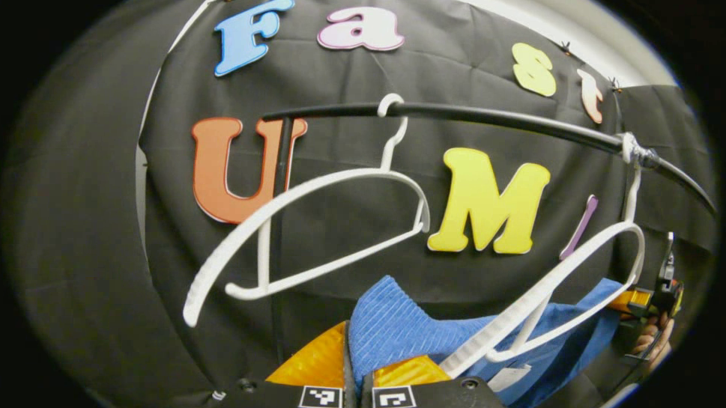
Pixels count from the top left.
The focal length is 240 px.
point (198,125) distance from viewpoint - 49.2 cm.
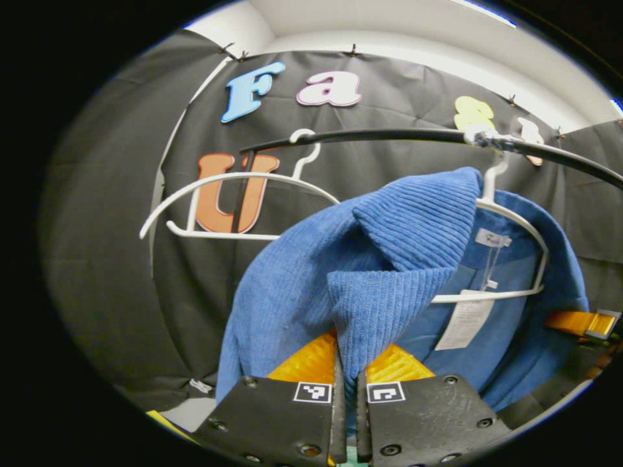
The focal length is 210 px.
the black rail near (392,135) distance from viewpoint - 19.0 cm.
